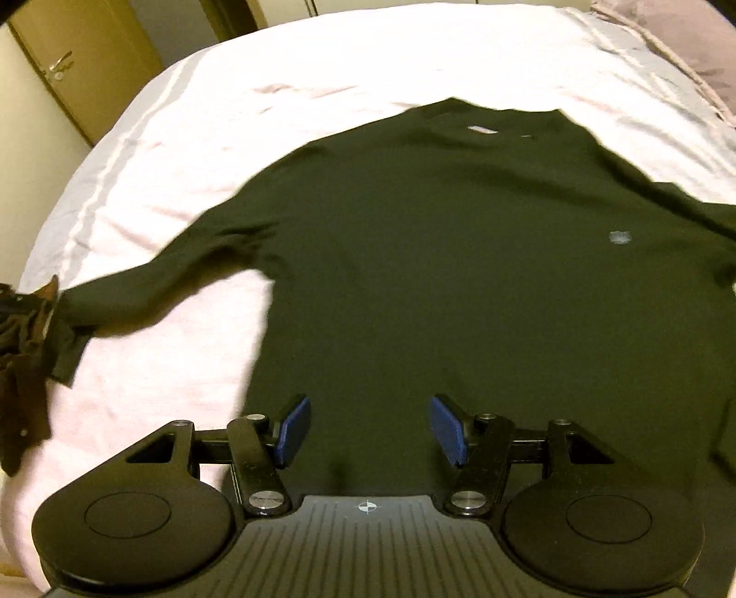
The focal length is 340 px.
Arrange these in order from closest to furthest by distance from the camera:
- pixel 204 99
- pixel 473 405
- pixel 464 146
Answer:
pixel 473 405 < pixel 464 146 < pixel 204 99

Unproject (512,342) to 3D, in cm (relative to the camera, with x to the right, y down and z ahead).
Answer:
(12.1, 2.3, 25.2)

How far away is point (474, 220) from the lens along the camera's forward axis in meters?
0.312

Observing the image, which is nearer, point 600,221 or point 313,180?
point 600,221

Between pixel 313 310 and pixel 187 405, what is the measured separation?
0.157 meters

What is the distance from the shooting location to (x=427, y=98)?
430 millimetres

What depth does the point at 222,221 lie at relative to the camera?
0.389m

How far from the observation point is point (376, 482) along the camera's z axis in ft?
0.751

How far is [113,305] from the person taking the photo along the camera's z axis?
0.358 m

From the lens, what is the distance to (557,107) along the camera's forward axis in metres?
0.373

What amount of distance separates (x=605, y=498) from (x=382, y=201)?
33.8 cm

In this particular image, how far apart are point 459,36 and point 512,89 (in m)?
0.271

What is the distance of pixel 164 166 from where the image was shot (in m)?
0.519

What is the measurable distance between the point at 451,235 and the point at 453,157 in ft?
0.390

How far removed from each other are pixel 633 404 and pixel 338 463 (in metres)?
0.241

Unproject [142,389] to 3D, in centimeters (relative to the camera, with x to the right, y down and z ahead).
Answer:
(-23.9, 8.3, 31.6)

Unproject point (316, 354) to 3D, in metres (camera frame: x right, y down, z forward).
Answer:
(-0.036, 0.034, 0.286)

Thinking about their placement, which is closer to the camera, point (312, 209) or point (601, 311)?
point (601, 311)

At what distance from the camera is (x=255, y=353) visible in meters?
0.301

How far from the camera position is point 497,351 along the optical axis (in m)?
0.252

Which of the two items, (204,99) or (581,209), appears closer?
(581,209)

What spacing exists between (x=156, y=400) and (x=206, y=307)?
0.116 metres

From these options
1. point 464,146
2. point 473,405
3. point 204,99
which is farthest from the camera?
point 204,99
